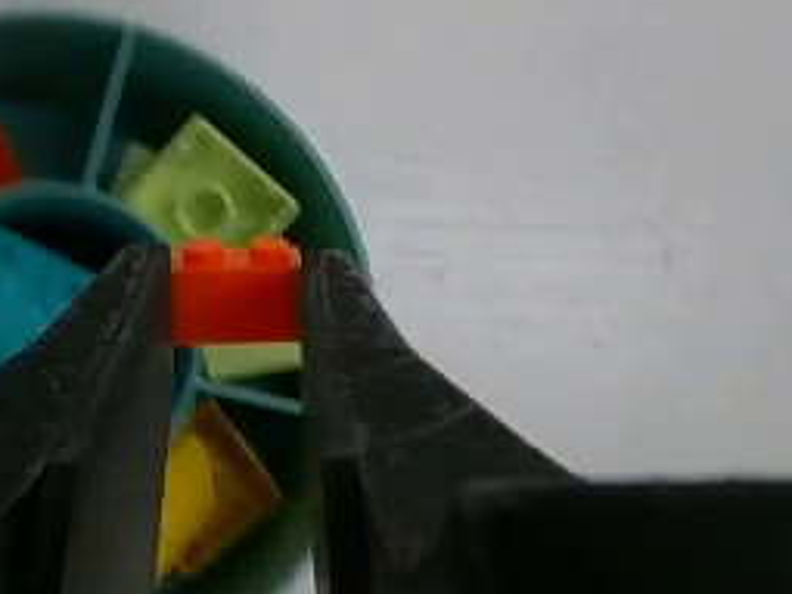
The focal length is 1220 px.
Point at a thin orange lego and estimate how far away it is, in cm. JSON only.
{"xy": [231, 293], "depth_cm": 14.7}
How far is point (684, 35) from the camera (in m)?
0.412
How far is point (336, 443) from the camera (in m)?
0.087
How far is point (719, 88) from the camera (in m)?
0.411
